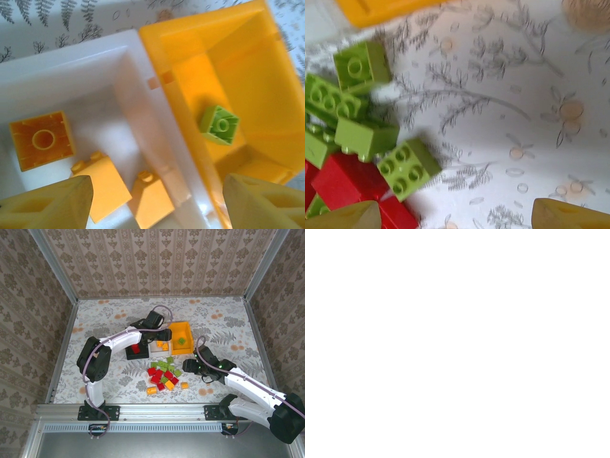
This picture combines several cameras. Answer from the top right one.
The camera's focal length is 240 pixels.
Pixel [422, 208] has a depth from the camera of eighteen centimetres.
The estimated depth of pixel [506, 64] from the camera is sixteen centimetres.
The distance between the lens and the green lego at [408, 168] is sixteen centimetres.
The vector from the green lego at [408, 168] to pixel [461, 162] has a length of four centimetres.
Measured point to point, pixel [382, 13] and pixel [502, 106] are ten centimetres apart.
Pixel [461, 162] sits seventeen centimetres from the camera.
